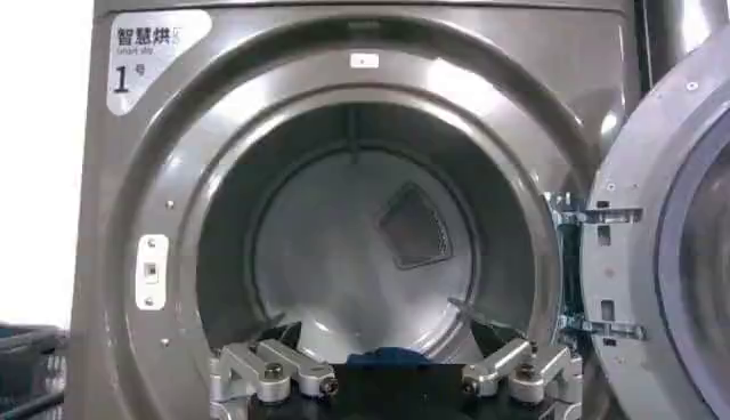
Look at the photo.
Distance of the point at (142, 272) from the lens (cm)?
17.8
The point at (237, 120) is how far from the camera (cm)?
18.8
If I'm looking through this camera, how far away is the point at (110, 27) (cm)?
18.9
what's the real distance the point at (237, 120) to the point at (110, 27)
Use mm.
81
